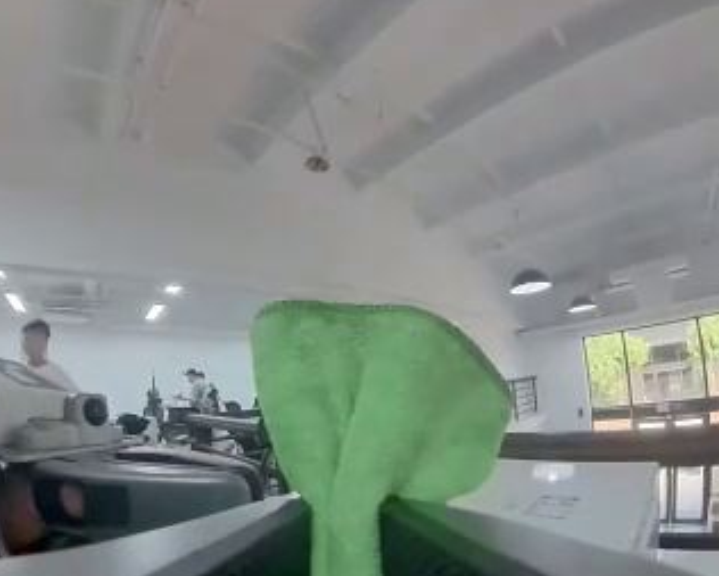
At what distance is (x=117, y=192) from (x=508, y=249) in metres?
5.08

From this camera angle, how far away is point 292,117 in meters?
2.93

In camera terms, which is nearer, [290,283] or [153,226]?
[153,226]

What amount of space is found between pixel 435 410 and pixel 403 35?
3.14 metres

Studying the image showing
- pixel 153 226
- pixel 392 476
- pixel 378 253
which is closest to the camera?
pixel 392 476

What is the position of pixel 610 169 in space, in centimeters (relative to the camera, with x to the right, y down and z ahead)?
(303.7, -150.5, 365.0)

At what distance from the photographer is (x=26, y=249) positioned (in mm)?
1998

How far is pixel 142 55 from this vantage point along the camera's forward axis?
1.94 metres

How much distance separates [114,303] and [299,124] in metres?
3.15

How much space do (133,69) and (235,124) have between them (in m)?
1.01

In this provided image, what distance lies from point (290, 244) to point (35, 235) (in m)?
2.26

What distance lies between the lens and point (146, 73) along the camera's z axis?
2096 millimetres

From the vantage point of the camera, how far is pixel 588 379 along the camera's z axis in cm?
559.6

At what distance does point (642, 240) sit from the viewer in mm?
4699

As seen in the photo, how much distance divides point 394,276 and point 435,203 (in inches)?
45.78

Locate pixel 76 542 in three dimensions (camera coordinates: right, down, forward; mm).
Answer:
(-123, 107, 97)

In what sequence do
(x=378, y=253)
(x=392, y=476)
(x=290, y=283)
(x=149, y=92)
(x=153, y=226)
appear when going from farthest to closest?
1. (x=378, y=253)
2. (x=290, y=283)
3. (x=153, y=226)
4. (x=149, y=92)
5. (x=392, y=476)

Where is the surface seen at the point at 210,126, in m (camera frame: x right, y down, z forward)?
(-1.321, -1.489, 2.865)

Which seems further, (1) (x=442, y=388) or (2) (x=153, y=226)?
(2) (x=153, y=226)

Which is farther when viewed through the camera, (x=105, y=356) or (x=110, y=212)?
(x=105, y=356)

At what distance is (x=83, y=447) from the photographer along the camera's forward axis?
0.473ft

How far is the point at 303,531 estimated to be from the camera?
85mm

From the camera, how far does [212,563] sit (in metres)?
0.06
